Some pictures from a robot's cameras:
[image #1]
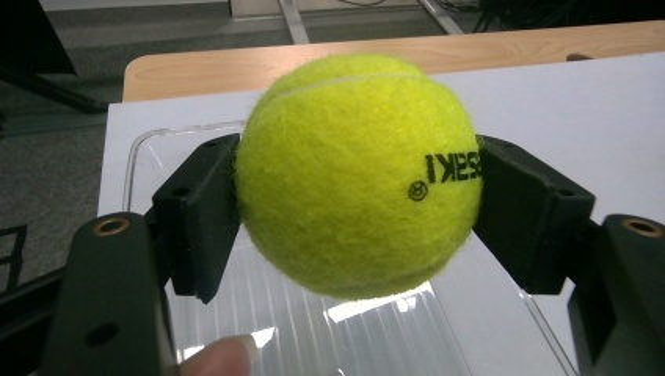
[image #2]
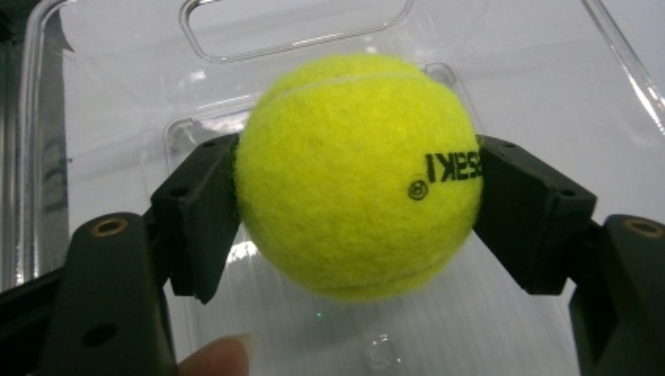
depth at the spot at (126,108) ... 6.9 inches.
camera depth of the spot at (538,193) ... 3.1 inches.
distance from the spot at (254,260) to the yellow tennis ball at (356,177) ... 3.5 inches.
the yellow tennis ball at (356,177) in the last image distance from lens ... 3.0 inches.
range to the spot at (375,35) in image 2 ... 7.3 inches.
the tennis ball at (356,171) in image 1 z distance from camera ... 3.1 inches.
